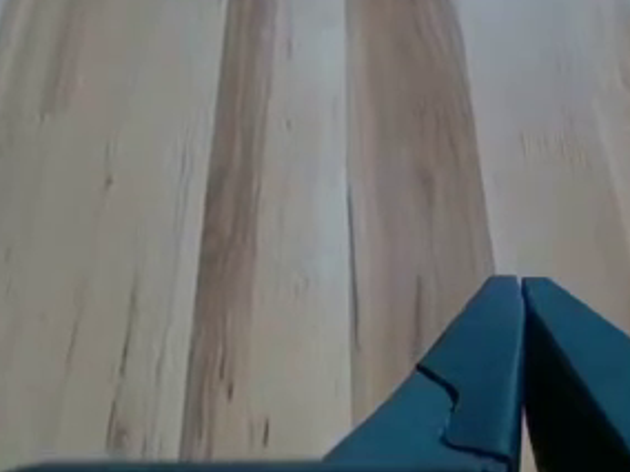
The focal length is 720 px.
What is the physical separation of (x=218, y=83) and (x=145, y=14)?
0.147 feet

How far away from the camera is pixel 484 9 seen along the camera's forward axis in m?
0.269

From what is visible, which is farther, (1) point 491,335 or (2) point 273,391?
(2) point 273,391

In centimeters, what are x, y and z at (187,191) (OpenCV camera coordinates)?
(-3.9, -1.4, 23.8)

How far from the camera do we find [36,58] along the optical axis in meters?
0.270

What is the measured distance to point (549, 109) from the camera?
0.244 meters

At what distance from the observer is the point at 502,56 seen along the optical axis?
0.256 meters

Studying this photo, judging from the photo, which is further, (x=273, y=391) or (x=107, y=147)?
(x=107, y=147)

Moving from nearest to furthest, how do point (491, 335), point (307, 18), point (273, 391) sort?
point (491, 335), point (273, 391), point (307, 18)

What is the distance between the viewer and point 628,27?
26.0cm

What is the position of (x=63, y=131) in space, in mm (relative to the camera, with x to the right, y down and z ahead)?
(-80, -35, 253)

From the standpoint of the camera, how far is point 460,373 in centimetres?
7.3

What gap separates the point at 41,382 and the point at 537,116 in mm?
172

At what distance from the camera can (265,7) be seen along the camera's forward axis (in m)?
0.276

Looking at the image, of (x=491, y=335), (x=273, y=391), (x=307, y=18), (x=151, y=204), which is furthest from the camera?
(x=307, y=18)

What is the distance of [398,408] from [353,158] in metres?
0.177

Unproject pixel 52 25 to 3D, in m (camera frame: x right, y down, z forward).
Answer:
(-0.093, -0.077, 0.277)

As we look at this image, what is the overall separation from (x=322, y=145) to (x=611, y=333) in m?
0.172

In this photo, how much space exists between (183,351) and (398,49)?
129 millimetres

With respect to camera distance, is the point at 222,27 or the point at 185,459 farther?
the point at 222,27

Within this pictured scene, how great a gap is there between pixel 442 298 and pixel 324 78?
9.3 cm

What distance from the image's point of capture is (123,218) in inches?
9.25

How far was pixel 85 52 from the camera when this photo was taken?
0.884ft
